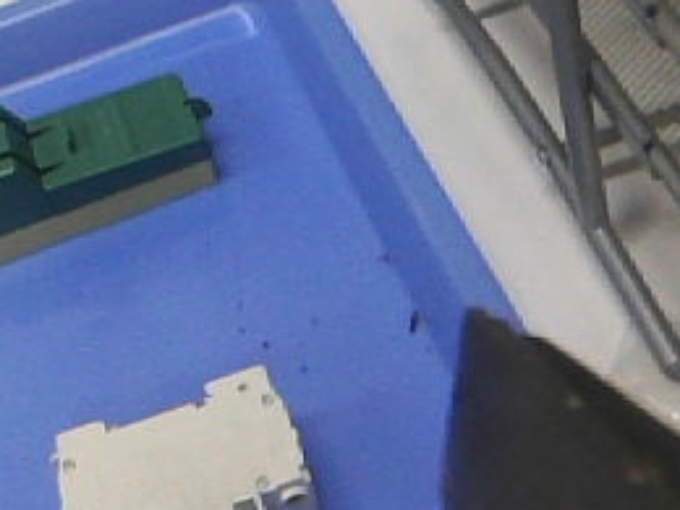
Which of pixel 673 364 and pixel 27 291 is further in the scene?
pixel 27 291

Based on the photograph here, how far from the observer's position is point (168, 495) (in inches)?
15.85

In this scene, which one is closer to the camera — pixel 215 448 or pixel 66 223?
pixel 215 448

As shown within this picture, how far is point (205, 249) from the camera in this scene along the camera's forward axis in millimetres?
502

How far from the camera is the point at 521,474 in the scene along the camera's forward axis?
0.108 m

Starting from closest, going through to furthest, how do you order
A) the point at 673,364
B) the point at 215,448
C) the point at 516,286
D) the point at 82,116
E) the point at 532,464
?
the point at 532,464 < the point at 215,448 < the point at 673,364 < the point at 516,286 < the point at 82,116

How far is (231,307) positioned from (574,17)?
0.163 m

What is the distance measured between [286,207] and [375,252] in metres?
0.042

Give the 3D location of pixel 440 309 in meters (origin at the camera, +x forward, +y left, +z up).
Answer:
(0.457, -0.034, -0.018)

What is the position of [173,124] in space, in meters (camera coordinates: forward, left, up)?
(0.506, 0.065, 0.052)

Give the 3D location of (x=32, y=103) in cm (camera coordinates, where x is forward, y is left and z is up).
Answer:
(56.9, 13.9, 6.8)

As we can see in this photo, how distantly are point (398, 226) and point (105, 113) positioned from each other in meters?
0.129

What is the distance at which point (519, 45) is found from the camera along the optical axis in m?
0.546

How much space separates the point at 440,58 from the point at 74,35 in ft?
0.539

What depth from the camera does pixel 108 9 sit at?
569mm

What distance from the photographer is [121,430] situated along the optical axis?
41.8 cm

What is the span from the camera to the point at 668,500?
89 mm

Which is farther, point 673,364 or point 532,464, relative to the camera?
point 673,364

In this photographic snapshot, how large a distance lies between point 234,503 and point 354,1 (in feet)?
0.883

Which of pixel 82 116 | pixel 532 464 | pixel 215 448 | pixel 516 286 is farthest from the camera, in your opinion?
pixel 82 116

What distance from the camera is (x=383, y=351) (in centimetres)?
46.6

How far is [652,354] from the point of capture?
451mm

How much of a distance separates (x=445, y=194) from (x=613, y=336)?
0.073 m
